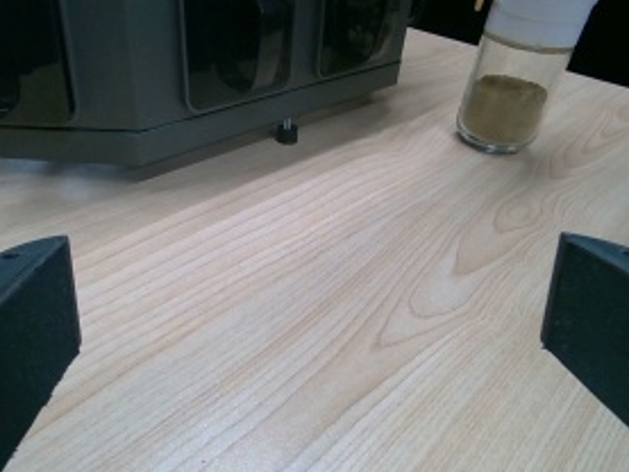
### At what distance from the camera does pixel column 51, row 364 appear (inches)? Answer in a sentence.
The distance from the camera to pixel column 51, row 364 is 3.2 inches.

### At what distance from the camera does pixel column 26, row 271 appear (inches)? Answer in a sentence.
The distance from the camera to pixel column 26, row 271 is 2.9 inches.

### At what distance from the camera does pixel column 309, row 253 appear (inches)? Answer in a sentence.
The distance from the camera to pixel column 309, row 253 is 10.8 inches.

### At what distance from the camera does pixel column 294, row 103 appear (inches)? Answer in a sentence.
The distance from the camera to pixel column 294, row 103 is 15.1 inches.

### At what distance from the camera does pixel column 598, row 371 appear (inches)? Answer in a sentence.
The distance from the camera to pixel column 598, row 371 is 3.5 inches.

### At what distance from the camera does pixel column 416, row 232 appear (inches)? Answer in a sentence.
The distance from the camera to pixel column 416, row 232 is 12.2 inches.

